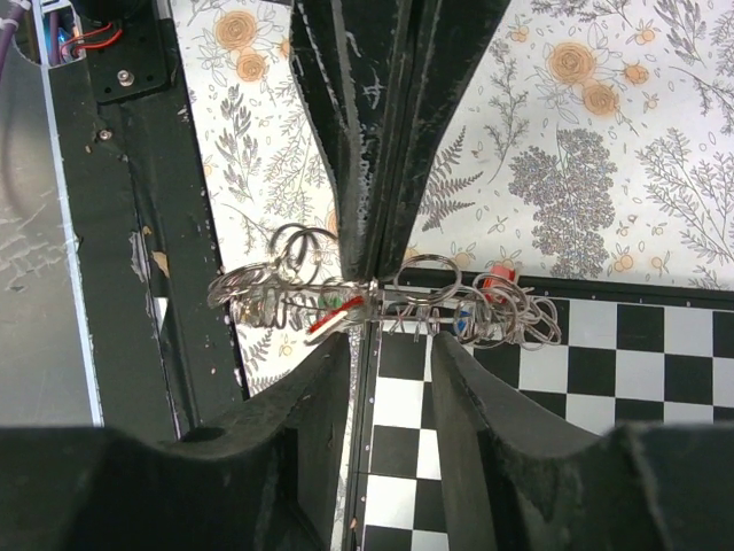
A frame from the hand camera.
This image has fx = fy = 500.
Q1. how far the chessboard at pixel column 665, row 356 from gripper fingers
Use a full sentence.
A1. Measured at the fingertips, my distance to the chessboard is 12.0 inches.

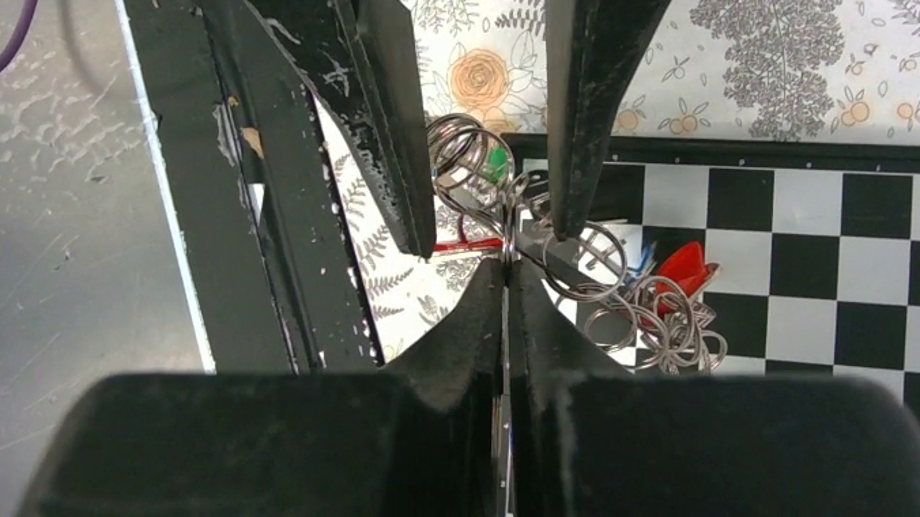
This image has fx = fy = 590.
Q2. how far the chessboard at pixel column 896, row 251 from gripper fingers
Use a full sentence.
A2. Measured at the fingertips, my distance to the chessboard is 10.6 inches.

